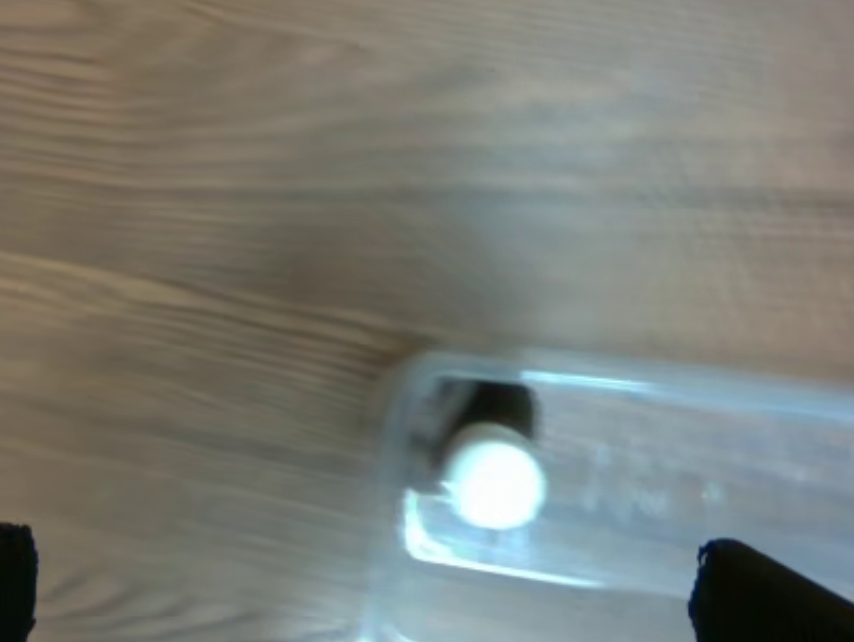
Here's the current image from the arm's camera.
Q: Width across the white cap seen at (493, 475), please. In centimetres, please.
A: 3 cm
